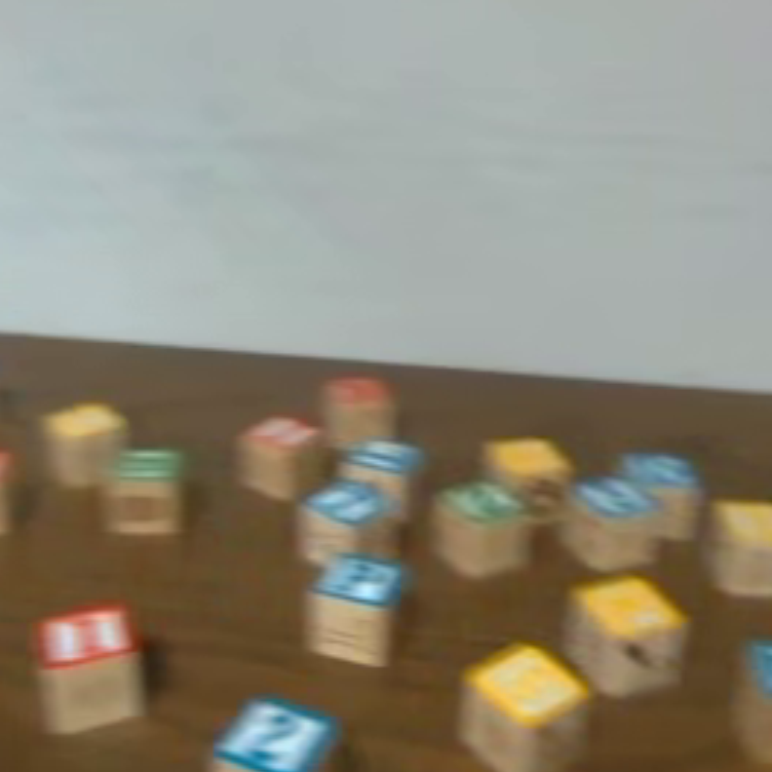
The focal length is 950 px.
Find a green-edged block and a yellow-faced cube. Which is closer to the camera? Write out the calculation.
Green-edged block: at (150, 463), depth ≈ 45.3 cm
Yellow-faced cube: at (527, 697), depth ≈ 31.7 cm
Depths: 31.7 < 45.3
Closer: yellow-faced cube
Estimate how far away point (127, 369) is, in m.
0.623
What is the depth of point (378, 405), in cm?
51.6
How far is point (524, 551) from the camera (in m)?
0.443
